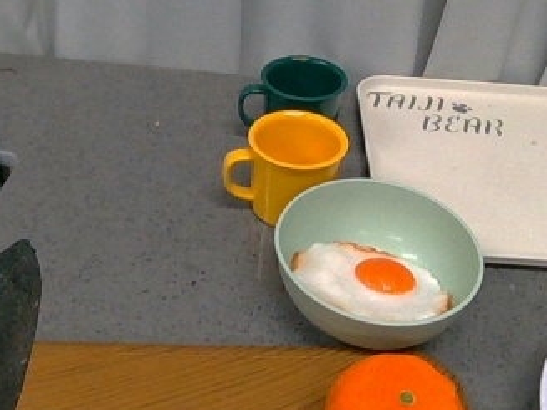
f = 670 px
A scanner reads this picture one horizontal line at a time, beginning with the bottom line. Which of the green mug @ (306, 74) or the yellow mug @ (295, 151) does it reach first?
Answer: the yellow mug
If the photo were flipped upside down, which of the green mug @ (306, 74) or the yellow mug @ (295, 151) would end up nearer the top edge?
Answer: the yellow mug
